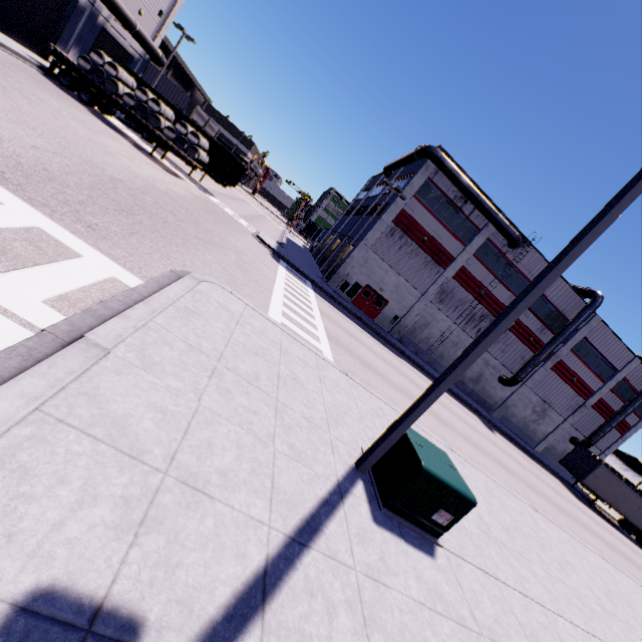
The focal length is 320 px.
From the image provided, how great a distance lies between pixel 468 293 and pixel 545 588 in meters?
27.4

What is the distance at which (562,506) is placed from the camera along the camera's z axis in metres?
19.8

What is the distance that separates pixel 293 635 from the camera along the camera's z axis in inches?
108

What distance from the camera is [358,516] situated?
469 cm

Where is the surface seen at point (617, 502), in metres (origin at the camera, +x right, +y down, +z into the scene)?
(28.96, 17.69, 31.36)

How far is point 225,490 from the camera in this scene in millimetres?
3469

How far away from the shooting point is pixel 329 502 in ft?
14.8

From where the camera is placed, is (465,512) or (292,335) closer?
(465,512)

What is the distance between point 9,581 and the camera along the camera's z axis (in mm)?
1901

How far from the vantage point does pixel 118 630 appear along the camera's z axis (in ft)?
6.71

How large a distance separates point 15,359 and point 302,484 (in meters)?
3.59

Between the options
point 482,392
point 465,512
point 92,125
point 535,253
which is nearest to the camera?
point 465,512

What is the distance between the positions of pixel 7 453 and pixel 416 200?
30.3 meters

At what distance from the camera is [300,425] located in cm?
564

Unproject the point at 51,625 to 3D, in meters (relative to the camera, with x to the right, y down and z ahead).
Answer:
(-1.57, 1.78, 1.87)

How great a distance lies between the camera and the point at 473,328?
32.6m

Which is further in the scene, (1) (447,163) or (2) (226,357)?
(1) (447,163)

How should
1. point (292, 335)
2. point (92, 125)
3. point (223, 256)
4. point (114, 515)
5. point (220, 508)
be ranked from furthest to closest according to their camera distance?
point (92, 125), point (223, 256), point (292, 335), point (220, 508), point (114, 515)

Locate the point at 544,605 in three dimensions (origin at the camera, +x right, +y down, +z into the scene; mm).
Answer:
(4476, 5703, 6438)

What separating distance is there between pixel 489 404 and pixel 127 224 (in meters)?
38.0

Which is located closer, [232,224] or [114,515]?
[114,515]

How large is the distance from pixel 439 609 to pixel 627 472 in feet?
304

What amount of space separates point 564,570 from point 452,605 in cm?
744
